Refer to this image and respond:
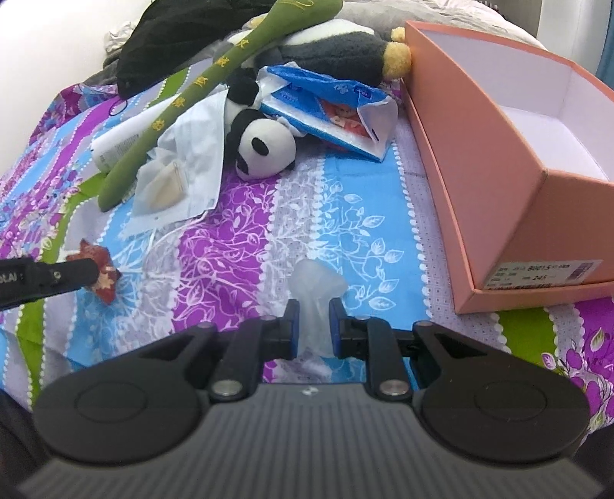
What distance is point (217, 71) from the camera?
0.29 m

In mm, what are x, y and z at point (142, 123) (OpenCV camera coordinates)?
(-227, -157, 315)

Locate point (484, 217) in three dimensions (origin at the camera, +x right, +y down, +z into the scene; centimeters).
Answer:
(9.5, -1.2, 13.4)

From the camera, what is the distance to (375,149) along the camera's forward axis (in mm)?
274

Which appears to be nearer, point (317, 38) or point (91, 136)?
point (317, 38)

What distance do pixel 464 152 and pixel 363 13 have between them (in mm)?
529

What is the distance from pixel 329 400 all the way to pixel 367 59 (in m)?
0.33

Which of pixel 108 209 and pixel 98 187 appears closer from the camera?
pixel 108 209

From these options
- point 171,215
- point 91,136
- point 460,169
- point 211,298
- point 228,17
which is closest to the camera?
point 460,169

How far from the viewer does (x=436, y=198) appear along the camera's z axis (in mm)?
222

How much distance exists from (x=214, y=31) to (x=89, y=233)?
507mm

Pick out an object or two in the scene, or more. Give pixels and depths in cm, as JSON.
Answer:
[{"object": "blue packet", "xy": [325, 104], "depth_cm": 28.0}, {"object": "panda toy", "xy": [264, 147], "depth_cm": 23.5}, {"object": "bed", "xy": [245, 238], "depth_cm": 22.8}, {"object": "open orange box", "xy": [494, 161], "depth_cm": 11.9}]

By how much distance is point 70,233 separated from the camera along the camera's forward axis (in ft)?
0.79

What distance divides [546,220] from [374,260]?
122 millimetres

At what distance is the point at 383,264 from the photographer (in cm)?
19.5

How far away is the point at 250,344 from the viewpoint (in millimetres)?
84

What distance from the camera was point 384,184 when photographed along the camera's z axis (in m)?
0.25

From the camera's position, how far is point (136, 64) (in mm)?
465
